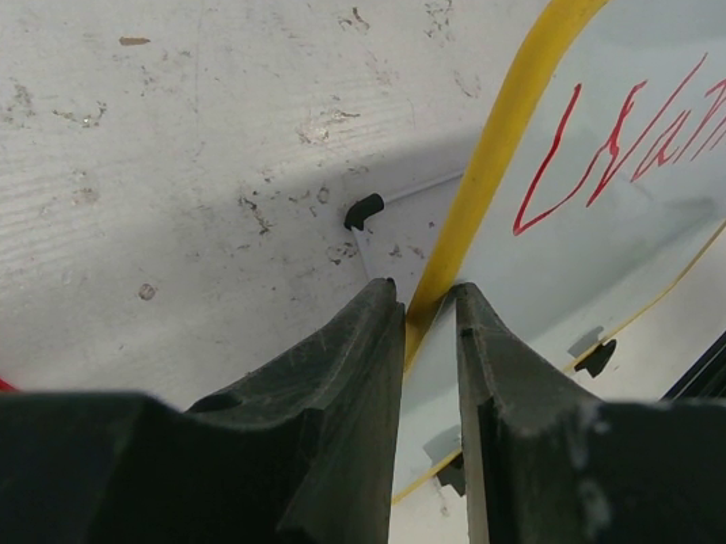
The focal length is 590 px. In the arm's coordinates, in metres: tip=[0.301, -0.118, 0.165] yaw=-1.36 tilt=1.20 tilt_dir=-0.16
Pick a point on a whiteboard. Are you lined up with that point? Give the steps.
Whiteboard: at (687, 61)
Spot straight below the gripper: (425, 292)
Gap right in the picture ≈ 0.043 m
Gap up in the picture ≈ 0.059 m
Picture right, in the arm's axes = (cos(yaw), sin(yaw)) = (cos(-1.36), sin(-1.36)) = (0.209, -0.978)
Picture up, in the arm's axes = (-sin(yaw), cos(yaw)) = (0.978, 0.209)
Move = gap right · picture right + gap up · picture up = 0.043 · (0.209, -0.978) + 0.059 · (0.978, 0.209) = (0.067, -0.030) m
Target = tip + move = (0.301, -0.118) + (0.067, -0.030) = (0.368, -0.148) m
Length of the move = √(0.067² + (-0.030)²) = 0.073 m
Lined up (within 0.02 m)? 0.073 ≥ 0.02, so no
